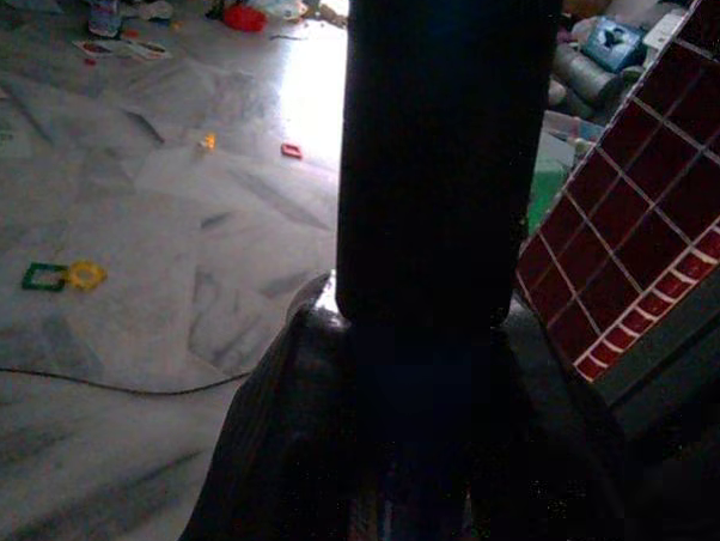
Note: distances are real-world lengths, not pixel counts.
What's the spatial distance between point (182, 454) and point (223, 387)? Roughly is fine. 146 mm
Does point (85, 255) sit beyond the 600 mm mark from the camera? Write 1 for yes and 0 for no. 1
Between point (24, 286) and point (182, 454), what's closest to the camera? point (182, 454)
